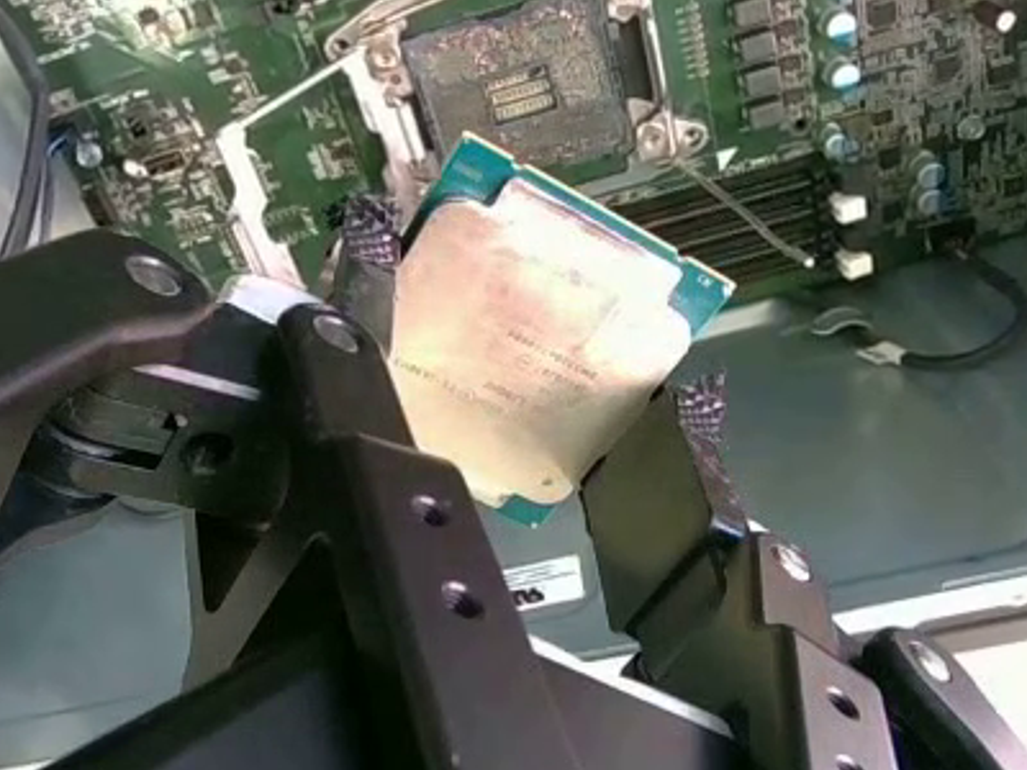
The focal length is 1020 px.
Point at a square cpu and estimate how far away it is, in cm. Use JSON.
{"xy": [545, 355], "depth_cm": 14.5}
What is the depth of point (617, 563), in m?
0.142
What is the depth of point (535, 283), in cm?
13.9
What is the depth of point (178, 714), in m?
0.067
